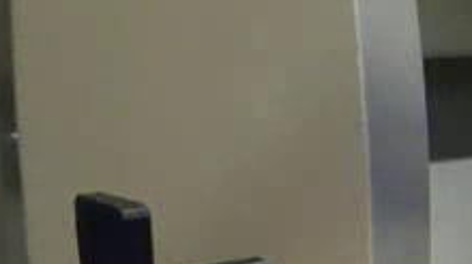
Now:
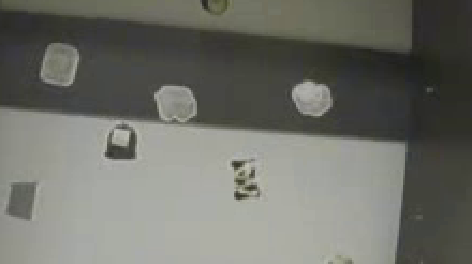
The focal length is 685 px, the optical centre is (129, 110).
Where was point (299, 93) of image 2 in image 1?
hidden
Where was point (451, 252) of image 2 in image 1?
out of view
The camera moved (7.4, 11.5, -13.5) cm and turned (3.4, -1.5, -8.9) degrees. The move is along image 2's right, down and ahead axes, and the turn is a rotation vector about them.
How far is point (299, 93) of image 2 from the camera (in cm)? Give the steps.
In image 1: hidden, so can't triangulate
Depth by eye ≈ 77.2 cm
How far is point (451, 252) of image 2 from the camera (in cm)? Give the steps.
In image 1: out of view, so can't triangulate
Depth by eye ≈ 63.9 cm
